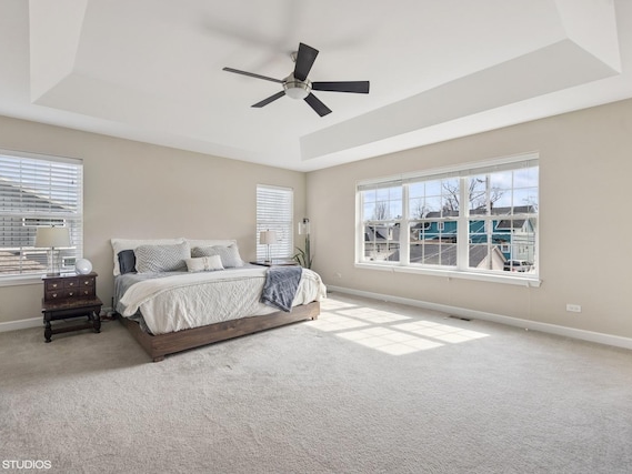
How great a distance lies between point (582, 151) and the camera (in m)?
3.62

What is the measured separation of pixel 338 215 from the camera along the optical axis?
21.3ft

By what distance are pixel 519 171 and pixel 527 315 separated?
1854mm

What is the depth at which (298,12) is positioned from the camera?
8.05 feet

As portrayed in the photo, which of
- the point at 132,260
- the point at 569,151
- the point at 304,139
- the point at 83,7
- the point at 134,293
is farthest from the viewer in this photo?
the point at 304,139

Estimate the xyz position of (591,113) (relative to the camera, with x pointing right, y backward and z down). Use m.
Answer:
(3.04, -3.56, -1.36)

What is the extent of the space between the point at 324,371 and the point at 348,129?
3637mm

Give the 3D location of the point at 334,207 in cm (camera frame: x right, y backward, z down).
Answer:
(38, -655, -61)

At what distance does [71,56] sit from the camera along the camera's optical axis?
10.00 feet

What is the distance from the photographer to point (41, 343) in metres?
3.45

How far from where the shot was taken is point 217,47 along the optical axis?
9.52 feet

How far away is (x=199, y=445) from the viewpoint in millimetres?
1827

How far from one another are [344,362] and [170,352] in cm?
168

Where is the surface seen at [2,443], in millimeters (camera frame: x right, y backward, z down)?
(-1765, -1810, 1164)

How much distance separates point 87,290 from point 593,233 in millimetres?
5911

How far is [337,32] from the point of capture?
8.86 feet

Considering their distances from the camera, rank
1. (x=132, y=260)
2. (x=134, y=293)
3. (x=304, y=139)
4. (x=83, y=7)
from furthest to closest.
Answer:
(x=304, y=139) → (x=132, y=260) → (x=134, y=293) → (x=83, y=7)

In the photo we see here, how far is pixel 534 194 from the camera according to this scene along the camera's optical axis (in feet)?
13.4

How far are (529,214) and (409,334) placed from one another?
2.19m

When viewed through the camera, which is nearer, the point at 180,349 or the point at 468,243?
the point at 180,349

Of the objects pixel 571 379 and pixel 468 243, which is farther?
pixel 468 243

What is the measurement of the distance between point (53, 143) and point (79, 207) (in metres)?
0.85

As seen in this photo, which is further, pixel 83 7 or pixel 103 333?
pixel 103 333
